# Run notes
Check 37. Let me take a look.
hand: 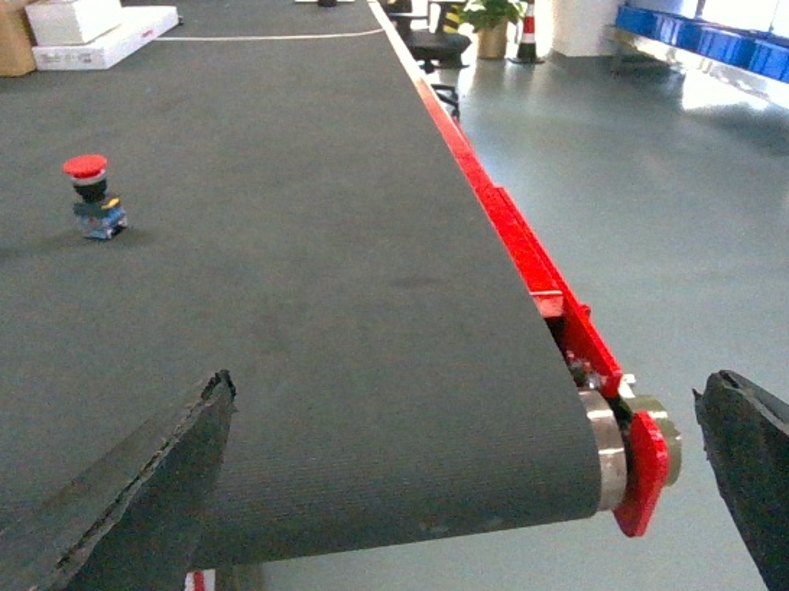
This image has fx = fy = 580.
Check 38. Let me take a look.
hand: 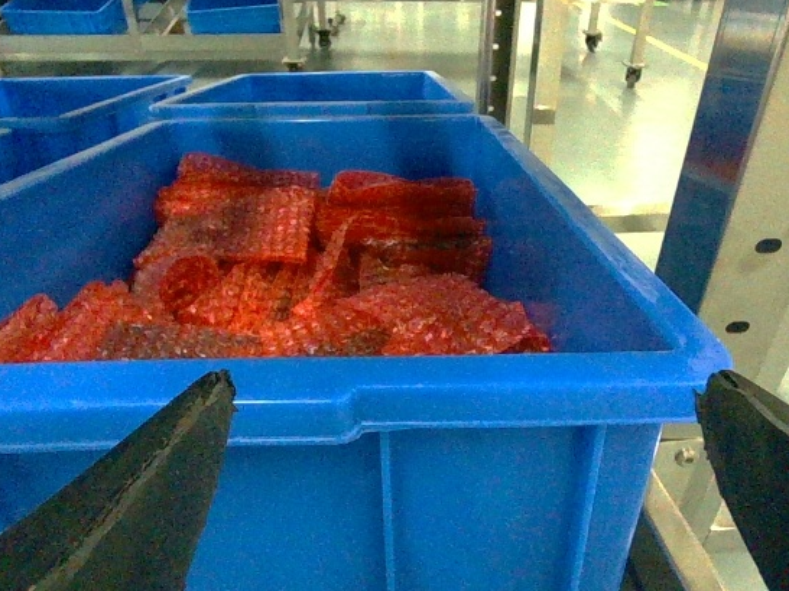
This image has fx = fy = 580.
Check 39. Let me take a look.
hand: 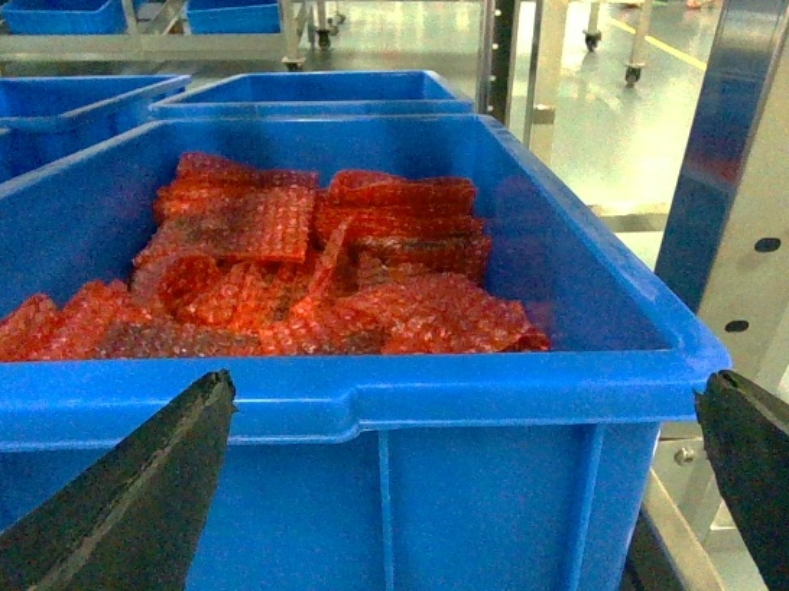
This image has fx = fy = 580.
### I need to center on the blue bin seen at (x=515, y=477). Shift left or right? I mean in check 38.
For the blue bin seen at (x=515, y=477), it's right.

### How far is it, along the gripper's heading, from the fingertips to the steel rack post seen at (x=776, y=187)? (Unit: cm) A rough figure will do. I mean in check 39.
It's 17 cm.

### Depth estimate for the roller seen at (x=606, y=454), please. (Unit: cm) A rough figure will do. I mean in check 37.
39 cm or so.

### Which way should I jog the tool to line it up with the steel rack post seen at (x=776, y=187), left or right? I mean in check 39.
Hmm, right.

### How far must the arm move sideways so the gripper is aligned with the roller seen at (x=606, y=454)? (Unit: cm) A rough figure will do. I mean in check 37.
It's 12 cm to the right.

